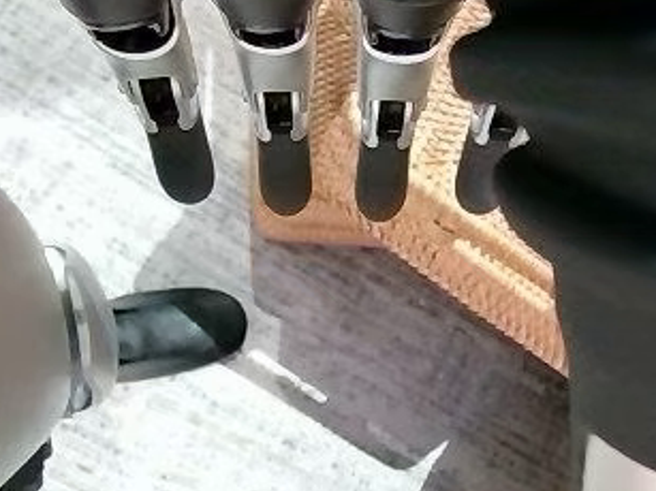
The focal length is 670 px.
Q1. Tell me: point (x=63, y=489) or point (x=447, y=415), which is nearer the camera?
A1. Point (x=63, y=489)

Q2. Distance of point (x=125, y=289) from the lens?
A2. 53.3 cm

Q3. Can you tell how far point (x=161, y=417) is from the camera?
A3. 52.2 cm

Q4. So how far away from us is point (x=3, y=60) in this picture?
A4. 54.4 cm

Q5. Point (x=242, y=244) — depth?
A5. 56.4 cm

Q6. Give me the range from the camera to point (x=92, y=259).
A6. 53.0 cm

